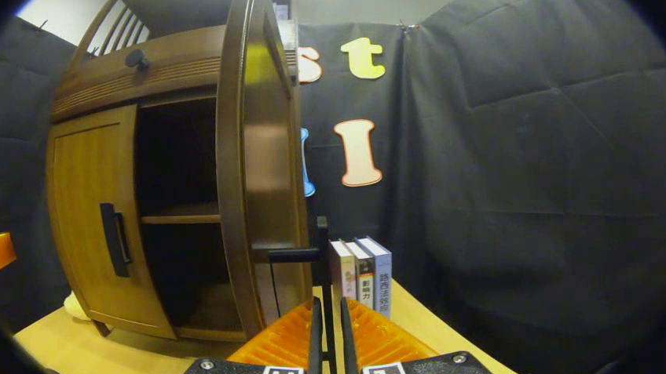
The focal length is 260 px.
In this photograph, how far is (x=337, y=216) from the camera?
972 mm

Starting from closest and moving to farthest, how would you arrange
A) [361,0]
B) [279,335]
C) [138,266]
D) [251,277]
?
[279,335] < [251,277] < [138,266] < [361,0]

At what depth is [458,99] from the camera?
2.632 feet

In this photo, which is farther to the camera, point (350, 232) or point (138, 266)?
point (350, 232)

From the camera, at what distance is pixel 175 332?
1.162 ft

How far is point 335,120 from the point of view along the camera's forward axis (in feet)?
3.225

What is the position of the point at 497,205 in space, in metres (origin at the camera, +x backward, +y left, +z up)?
(-0.666, -0.514, -0.066)

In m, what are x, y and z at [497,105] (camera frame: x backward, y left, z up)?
(-0.649, -0.532, 0.297)

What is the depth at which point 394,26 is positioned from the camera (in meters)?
1.047

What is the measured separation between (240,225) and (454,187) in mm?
852

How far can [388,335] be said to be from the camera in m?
0.089

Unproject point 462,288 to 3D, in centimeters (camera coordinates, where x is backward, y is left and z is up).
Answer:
(-74.7, -46.2, -40.7)

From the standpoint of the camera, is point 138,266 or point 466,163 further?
point 466,163

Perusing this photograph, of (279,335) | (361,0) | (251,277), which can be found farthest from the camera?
(361,0)

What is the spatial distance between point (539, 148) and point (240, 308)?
786 mm

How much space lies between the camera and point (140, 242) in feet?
1.046

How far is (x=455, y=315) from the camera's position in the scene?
0.743 meters

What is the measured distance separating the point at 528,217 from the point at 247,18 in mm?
795

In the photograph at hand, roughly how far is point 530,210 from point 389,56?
0.966 m

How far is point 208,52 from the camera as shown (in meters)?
0.317

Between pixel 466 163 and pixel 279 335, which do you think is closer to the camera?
pixel 279 335

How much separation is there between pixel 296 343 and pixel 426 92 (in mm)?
1096

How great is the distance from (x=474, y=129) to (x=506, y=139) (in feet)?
0.451
